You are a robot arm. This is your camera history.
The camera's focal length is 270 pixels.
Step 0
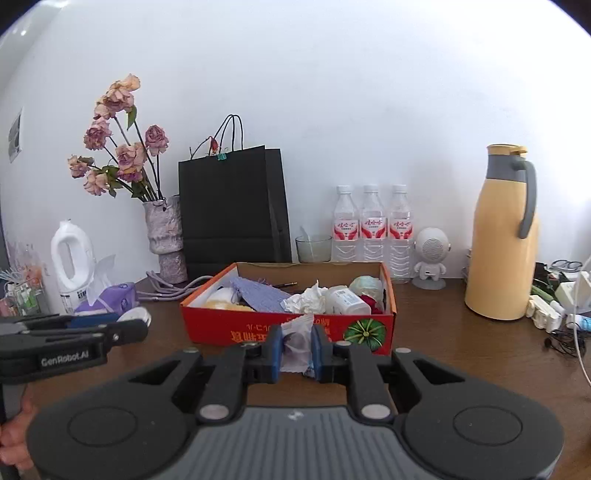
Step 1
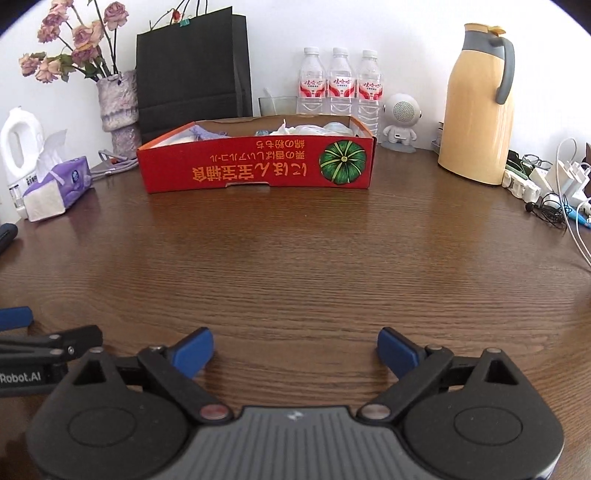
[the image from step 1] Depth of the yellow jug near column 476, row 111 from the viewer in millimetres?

336 millimeters

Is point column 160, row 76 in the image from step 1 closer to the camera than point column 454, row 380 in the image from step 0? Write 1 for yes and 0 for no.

0

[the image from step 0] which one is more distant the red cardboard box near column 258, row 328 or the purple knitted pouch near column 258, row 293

the purple knitted pouch

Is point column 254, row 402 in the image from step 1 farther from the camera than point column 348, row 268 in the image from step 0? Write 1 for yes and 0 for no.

0

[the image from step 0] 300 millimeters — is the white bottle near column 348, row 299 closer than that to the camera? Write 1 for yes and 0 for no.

0

